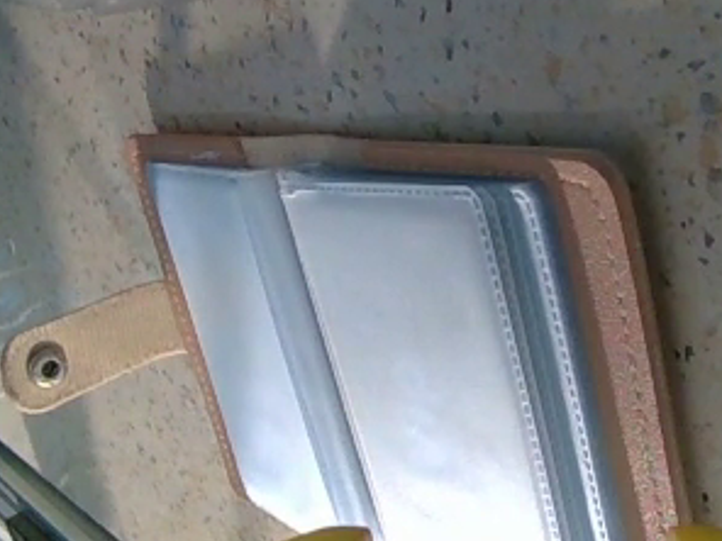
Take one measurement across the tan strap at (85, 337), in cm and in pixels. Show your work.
Actual size ≈ 2.0 cm
Edges: (75, 312), (104, 382)
Size in the image = √((104 - 75)² + (382 - 312)²) = 76 px
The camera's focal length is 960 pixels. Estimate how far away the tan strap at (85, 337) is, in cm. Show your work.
Distance from the camera = focal length · actual size / size in the image = 960 · 2.0 / 76 = 25.3 cm
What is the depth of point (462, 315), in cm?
15.2
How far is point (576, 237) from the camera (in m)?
0.134
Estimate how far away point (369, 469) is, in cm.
19.4
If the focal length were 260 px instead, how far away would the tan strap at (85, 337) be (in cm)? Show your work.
Distance from the camera = focal length · actual size / size in the image = 260 · 2.0 / 76 = 6.8 cm
